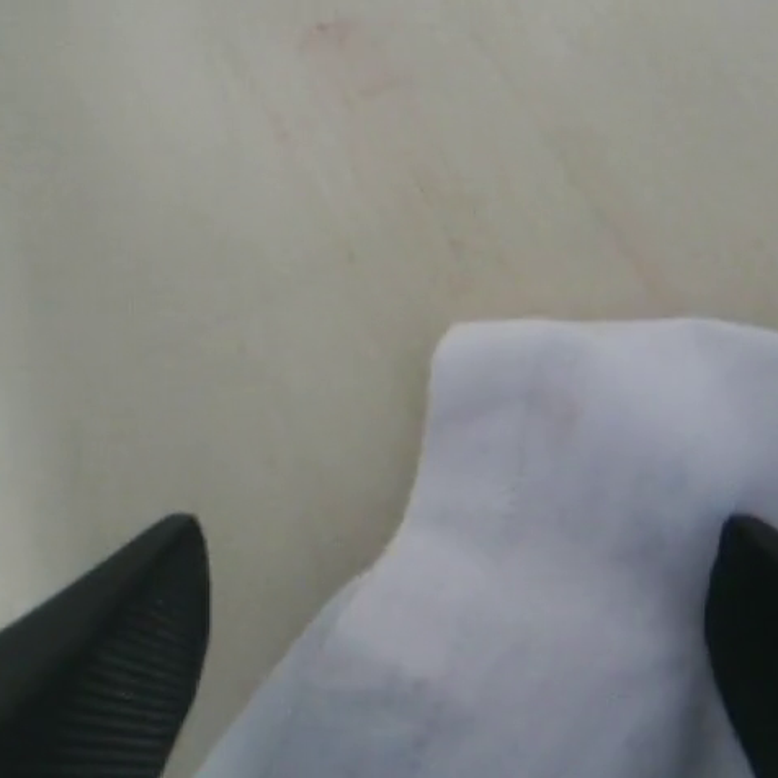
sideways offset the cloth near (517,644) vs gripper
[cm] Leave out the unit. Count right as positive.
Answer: +0.7
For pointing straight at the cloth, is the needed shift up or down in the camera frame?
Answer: down
